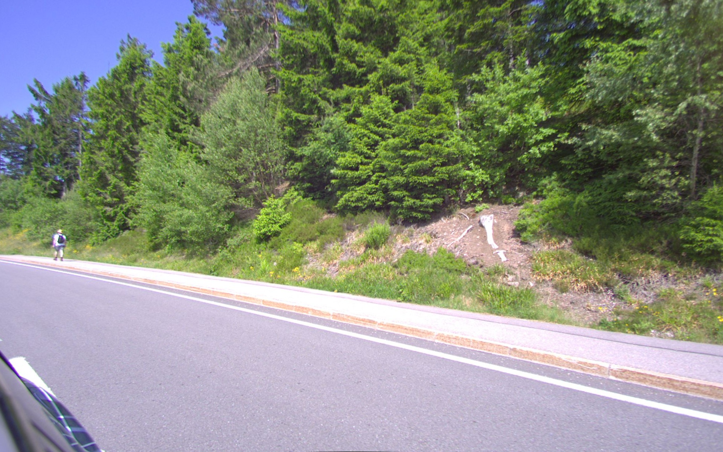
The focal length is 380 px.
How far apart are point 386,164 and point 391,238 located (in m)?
2.23

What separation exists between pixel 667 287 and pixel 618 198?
2.29 meters

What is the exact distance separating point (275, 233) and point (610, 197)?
33.1 feet

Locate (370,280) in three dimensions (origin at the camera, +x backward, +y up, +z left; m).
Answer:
(-9.37, -1.34, -0.37)

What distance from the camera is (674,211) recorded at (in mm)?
7430

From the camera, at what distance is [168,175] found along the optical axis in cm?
1975

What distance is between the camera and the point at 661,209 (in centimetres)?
747

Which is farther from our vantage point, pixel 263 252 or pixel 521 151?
pixel 263 252

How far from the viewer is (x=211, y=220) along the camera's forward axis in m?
16.2

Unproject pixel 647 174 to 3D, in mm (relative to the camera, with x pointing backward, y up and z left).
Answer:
(-7717, 998, -5983)

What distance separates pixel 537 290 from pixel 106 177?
29179mm

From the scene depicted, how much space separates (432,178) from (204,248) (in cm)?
1068

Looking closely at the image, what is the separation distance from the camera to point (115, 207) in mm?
27067

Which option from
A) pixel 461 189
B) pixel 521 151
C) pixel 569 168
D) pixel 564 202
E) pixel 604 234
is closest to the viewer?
pixel 604 234

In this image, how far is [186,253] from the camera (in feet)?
56.7

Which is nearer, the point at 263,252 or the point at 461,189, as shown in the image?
the point at 461,189

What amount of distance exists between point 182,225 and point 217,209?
2173 mm

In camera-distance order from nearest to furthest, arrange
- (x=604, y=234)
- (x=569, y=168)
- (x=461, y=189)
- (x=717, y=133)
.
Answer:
1. (x=717, y=133)
2. (x=604, y=234)
3. (x=569, y=168)
4. (x=461, y=189)

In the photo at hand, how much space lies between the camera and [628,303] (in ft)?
21.3

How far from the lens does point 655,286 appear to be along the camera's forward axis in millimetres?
6552

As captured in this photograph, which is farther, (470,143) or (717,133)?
(470,143)

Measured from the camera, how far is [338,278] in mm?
10204

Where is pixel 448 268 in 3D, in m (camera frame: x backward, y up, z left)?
(-8.73, -0.99, -2.14)
